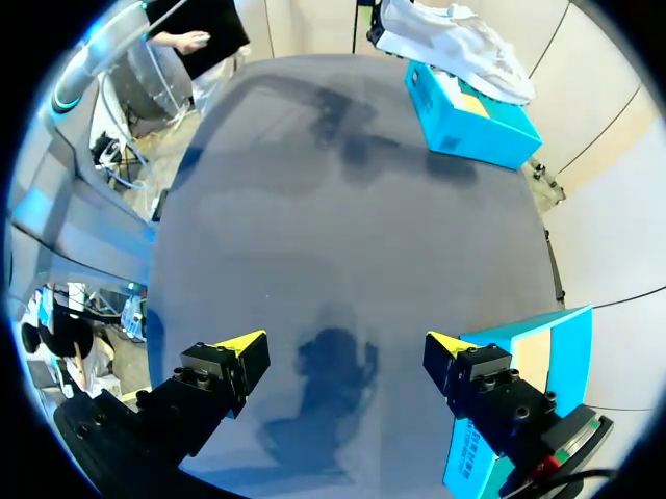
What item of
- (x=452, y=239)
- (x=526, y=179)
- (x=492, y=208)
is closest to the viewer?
(x=452, y=239)

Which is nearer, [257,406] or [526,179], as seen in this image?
[257,406]

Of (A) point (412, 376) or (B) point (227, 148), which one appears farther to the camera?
(B) point (227, 148)

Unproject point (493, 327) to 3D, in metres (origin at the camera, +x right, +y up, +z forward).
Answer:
(0.288, -0.143, 0.345)

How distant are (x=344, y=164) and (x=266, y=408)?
1.603 feet

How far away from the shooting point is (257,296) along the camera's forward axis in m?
0.346

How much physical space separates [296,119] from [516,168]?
62.3 centimetres

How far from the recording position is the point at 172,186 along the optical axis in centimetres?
40.2

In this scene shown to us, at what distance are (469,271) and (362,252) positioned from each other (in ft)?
0.698

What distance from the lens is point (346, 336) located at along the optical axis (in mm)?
336

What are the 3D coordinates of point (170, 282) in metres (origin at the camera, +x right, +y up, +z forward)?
(-0.365, -0.055, 0.341)

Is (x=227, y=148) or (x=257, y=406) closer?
(x=257, y=406)

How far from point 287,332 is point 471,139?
54.8cm

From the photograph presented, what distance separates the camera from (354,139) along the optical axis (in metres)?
0.447

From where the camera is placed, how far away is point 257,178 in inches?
16.13

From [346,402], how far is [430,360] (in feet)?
0.888

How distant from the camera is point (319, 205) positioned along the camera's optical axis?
39.7 centimetres

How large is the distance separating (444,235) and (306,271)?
0.266m

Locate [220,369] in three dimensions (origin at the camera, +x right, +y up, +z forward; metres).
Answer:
(-0.048, -0.043, 0.064)

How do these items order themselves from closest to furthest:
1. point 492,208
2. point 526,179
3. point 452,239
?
1. point 452,239
2. point 492,208
3. point 526,179

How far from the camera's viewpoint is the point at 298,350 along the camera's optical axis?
32.6cm

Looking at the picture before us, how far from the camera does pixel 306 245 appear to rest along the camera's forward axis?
374 millimetres

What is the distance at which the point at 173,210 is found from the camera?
15.11 inches
